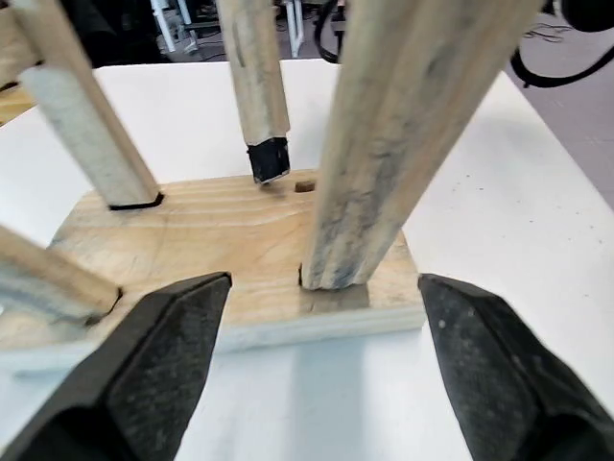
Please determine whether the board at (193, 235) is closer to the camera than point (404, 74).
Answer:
no
